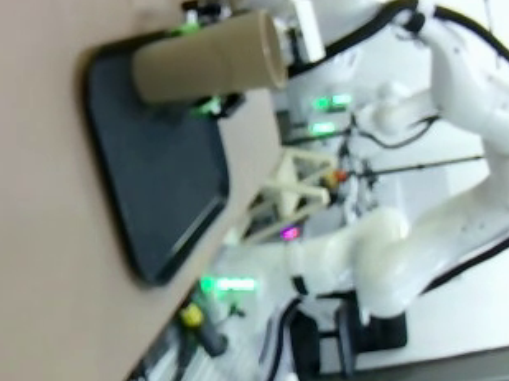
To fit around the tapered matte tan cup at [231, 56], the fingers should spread three inches.
